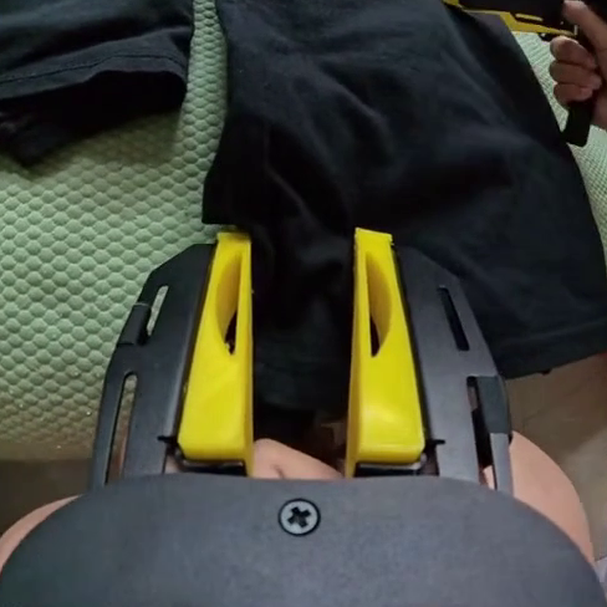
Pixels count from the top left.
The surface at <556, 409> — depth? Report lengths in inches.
Roughly 33.2 in.

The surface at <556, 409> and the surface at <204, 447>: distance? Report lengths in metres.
I'd say 1.119 m.

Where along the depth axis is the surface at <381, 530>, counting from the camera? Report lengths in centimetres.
About 5.0 cm.

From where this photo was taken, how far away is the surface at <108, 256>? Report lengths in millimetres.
It's 145 mm away.

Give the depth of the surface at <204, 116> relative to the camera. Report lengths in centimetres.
About 16.2 cm.

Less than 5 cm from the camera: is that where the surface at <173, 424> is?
no

